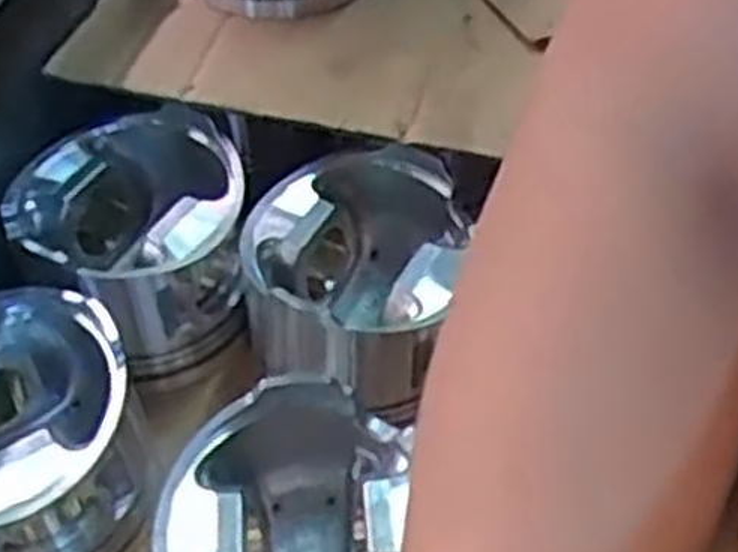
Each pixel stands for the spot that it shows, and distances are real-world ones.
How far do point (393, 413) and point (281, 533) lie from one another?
84mm

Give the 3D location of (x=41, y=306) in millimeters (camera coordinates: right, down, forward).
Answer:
(-145, 13, 499)

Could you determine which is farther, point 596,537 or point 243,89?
point 243,89

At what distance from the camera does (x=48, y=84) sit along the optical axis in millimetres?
552

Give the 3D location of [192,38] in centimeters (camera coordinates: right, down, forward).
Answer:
(-9.1, -12.3, 57.1)

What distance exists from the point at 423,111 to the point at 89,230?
18.0 cm

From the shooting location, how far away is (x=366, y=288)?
569 millimetres

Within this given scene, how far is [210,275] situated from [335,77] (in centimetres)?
11.7

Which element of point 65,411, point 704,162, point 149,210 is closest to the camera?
point 704,162

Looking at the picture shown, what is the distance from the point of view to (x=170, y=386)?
1.843 ft

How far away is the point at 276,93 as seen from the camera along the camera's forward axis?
0.544 m

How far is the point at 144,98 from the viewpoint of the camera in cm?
55.5

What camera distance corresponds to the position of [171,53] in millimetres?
560

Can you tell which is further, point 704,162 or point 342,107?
point 342,107

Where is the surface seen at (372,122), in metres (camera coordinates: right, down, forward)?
(0.002, -0.074, 0.533)

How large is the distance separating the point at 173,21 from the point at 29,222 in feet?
0.417

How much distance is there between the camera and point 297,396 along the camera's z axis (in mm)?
453

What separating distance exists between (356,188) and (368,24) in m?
0.091

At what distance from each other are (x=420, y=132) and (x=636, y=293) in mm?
296

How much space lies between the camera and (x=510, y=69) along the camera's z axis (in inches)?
21.81

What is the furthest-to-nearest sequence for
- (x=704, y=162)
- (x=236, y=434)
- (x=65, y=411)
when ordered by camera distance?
(x=65, y=411)
(x=236, y=434)
(x=704, y=162)

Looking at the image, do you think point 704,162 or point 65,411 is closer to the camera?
point 704,162

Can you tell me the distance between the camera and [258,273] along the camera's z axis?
1.655 feet
